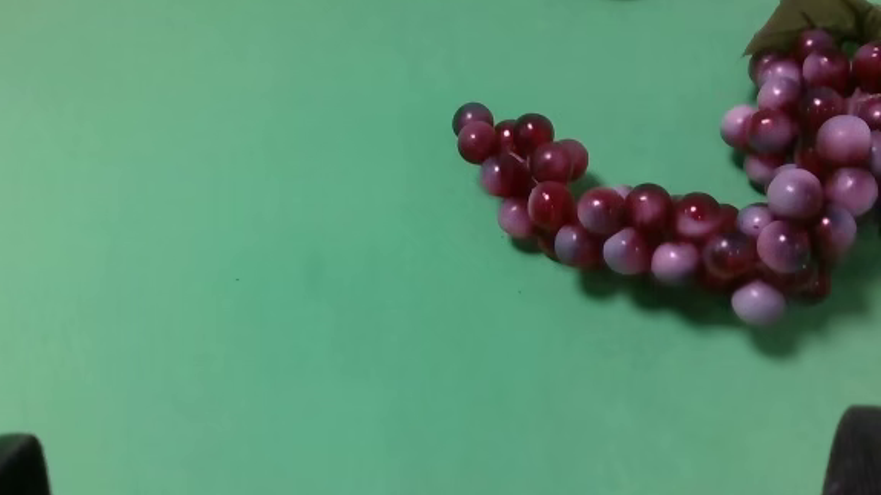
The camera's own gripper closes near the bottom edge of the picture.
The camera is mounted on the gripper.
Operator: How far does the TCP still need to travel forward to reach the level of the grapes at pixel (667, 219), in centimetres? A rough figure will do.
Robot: Looks like 21 cm.
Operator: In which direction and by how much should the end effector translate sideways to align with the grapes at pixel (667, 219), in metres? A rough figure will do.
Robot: Just about 0.09 m right.
